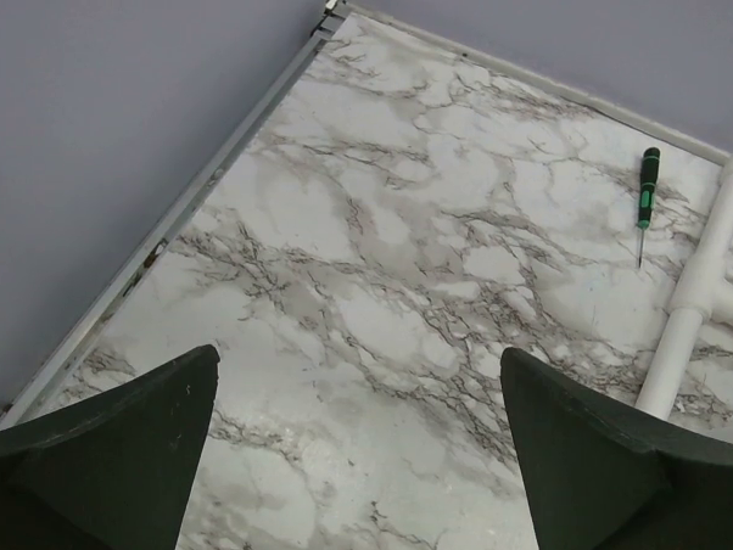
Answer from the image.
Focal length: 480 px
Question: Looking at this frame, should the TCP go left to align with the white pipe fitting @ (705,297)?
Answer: Nope

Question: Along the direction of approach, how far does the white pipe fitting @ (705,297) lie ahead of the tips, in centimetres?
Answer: Roughly 19.0 centimetres

